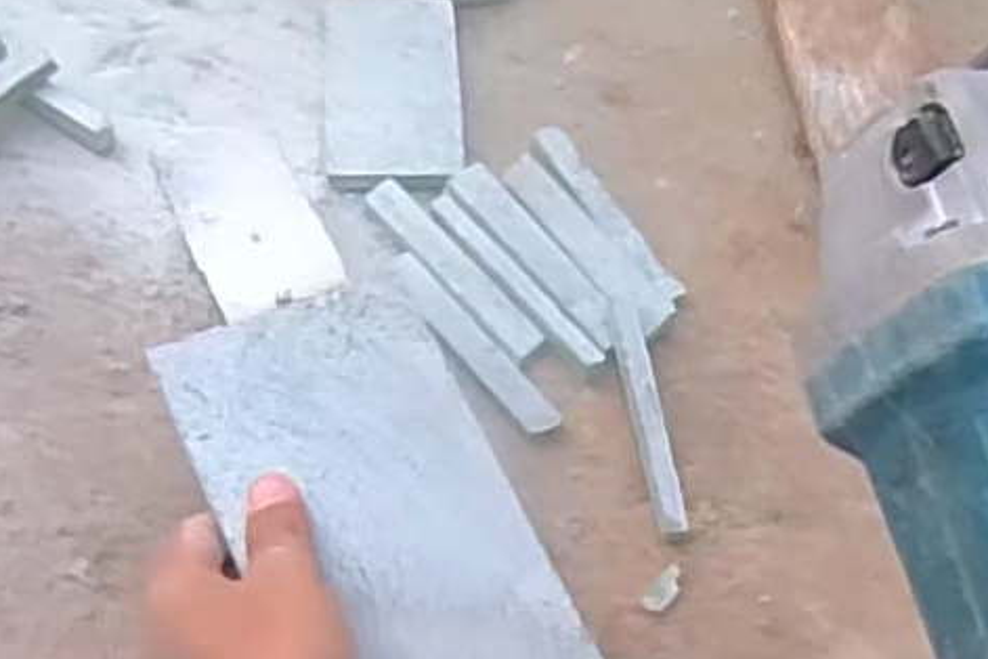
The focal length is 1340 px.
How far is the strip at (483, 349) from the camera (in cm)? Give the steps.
Edge pixels: (395, 261), (551, 433)
Actual size: about 9.6 cm
Size in the image = sqrt((551 - 395)^2 + (433 - 261)^2) = 232 px
Distance from the camera = focal length * actual size / size in the image = 1340 * 9.6 / 232 = 55.4 cm
